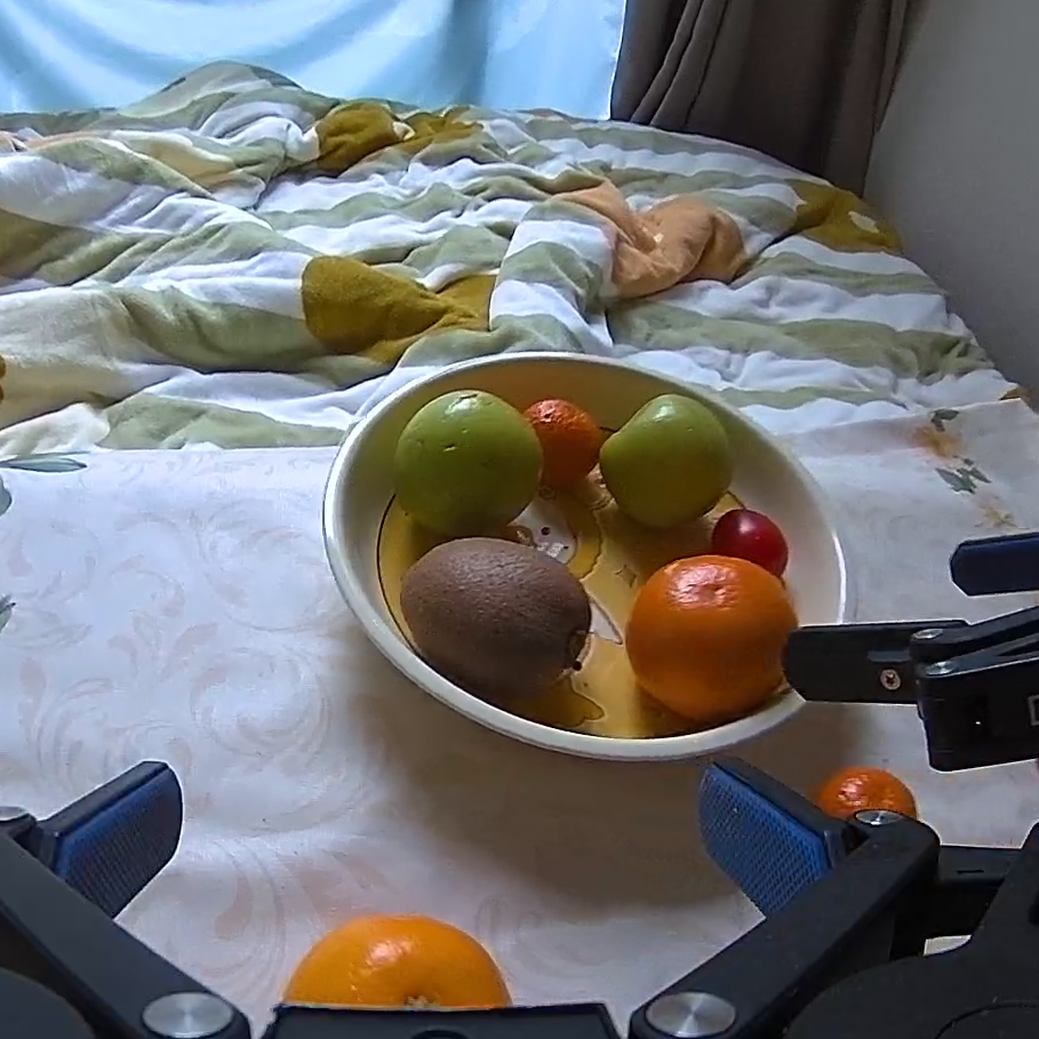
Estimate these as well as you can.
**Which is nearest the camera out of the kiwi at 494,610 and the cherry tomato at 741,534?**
kiwi

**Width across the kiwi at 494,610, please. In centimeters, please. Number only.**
5.9

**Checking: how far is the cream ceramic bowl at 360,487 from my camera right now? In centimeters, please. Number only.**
30.9

